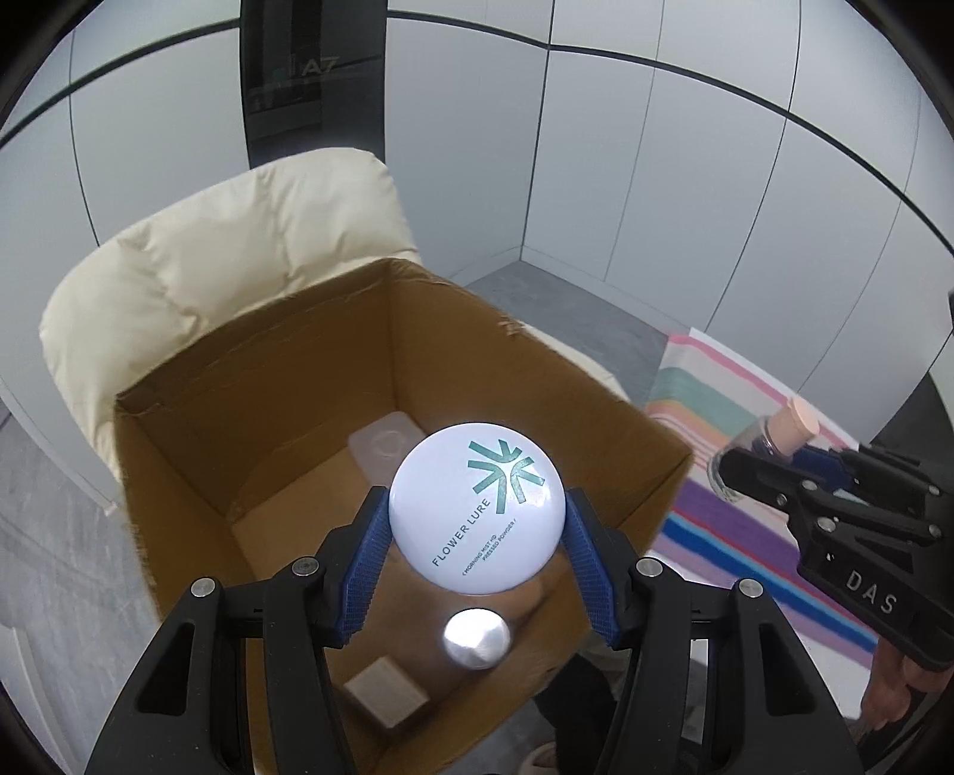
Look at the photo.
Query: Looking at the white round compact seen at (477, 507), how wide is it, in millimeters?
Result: 56 millimeters or so.
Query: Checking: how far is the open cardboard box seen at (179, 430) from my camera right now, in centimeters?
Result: Roughly 23.3 centimeters.
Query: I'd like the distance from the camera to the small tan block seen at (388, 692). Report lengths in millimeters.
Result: The camera is 210 millimeters from the small tan block seen at (388, 692).
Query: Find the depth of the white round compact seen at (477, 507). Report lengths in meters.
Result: The depth is 0.107 meters.
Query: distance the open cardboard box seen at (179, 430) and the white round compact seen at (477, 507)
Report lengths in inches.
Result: That's roughly 10.9 inches.
